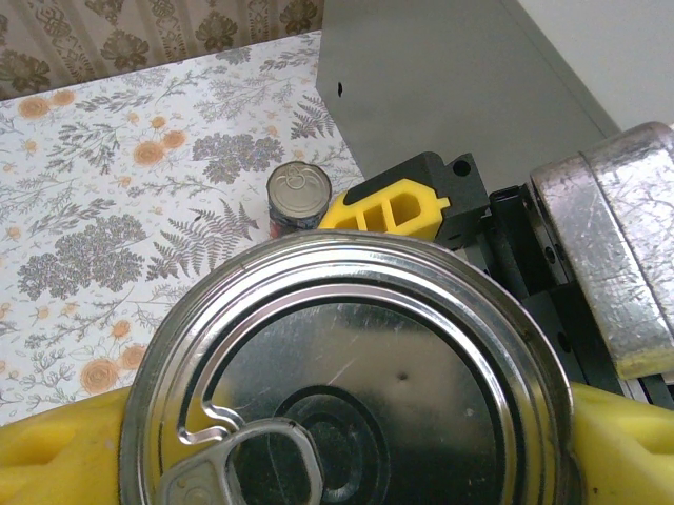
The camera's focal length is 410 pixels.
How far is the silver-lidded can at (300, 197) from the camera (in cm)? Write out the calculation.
Physical size: about 7.1 cm
Edge pixels: (269, 200), (331, 195)
Apparent size = sqrt((331 - 269)^2 + (200 - 195)^2) = 62 px
Depth = focal length * physical size / apparent size = 410 * 7.1 / 62 = 47.0 cm
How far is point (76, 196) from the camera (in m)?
0.545
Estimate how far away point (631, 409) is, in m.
0.073
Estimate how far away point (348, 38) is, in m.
0.503
